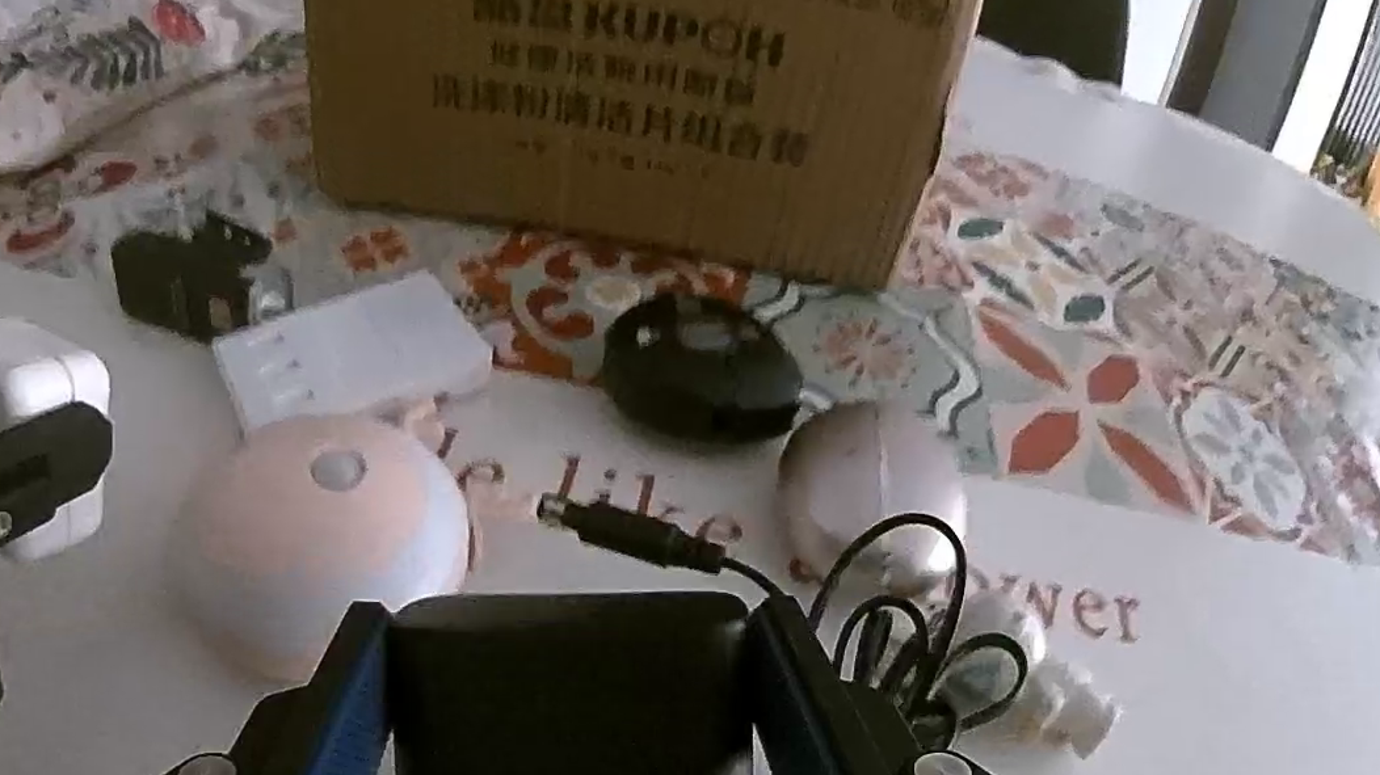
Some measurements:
Along the image's horizontal, which way should someone push the black power adapter to move it toward the floral tissue pouch, right or left?
=> left
From the camera's view, does putting your hand on the right side of the black mouse near <697, 374> and pushing move the black mouse near <697, 374> toward the floral tissue pouch?
=> yes
Suppose the black power adapter is pushed on its right side, camera view. Does it slide toward the silvery egg-shaped mouse near <874, 492>?
=> no
If the pink dome-shaped gadget swapped spots with whatever lies at the centre of the frame, would the pink dome-shaped gadget head right or left?
=> right
If I pad the canvas so the flat white box near <349, 361> ends up centred, which side needs the extra padding, right or left?
=> left
A gripper starting at the camera moves straight at a fixed speed. Which of the black power adapter or the silvery egg-shaped mouse near <874, 492> takes less time to reach?
=> the black power adapter
